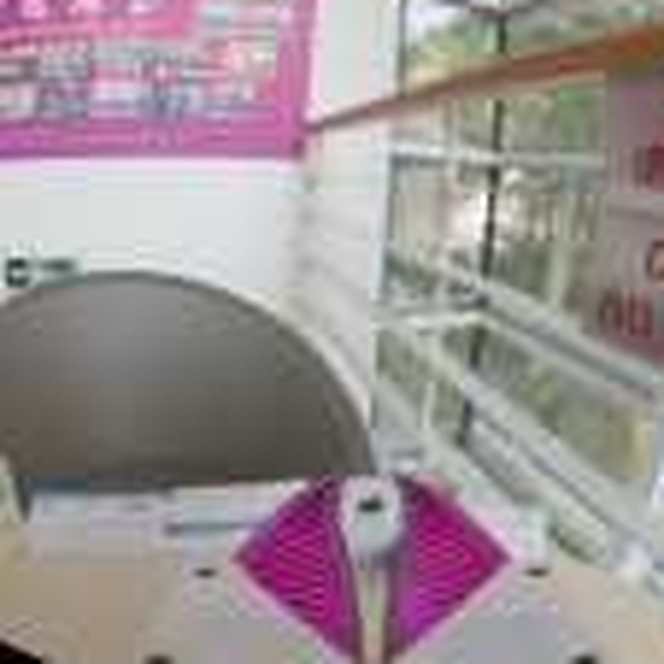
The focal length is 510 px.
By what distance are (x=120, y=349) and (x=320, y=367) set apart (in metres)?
0.384

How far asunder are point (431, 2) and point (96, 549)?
2.487m

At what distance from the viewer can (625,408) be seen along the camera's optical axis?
1616 millimetres

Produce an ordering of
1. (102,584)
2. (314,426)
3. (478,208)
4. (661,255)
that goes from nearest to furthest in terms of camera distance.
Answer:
(102,584)
(661,255)
(314,426)
(478,208)

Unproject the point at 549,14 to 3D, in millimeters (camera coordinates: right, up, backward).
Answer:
(948, 1394, -1810)

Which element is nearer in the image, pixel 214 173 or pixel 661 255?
pixel 661 255

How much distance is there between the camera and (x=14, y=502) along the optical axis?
294 millimetres

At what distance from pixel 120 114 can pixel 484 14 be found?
69.65 inches

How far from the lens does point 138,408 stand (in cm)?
92.8

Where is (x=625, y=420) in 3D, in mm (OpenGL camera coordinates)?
(1072, -349, -1662)

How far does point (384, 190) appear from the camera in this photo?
221.3 cm

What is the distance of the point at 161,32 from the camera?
1.717 metres

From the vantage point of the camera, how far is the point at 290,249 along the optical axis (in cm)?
213.7

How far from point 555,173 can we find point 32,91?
7.184 ft

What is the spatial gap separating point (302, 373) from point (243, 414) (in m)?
0.138

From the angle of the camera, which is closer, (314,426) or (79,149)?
(314,426)

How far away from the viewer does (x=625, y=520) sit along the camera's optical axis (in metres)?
0.477

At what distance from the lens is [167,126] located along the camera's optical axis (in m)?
1.860

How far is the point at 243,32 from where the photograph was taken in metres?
1.804

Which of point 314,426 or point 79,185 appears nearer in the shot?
point 314,426

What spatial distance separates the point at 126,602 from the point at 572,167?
203.3cm

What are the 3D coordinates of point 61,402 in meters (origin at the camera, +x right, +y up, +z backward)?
(-0.504, -0.139, -0.857)

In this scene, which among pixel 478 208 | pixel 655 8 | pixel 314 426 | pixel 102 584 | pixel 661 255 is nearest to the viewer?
pixel 102 584
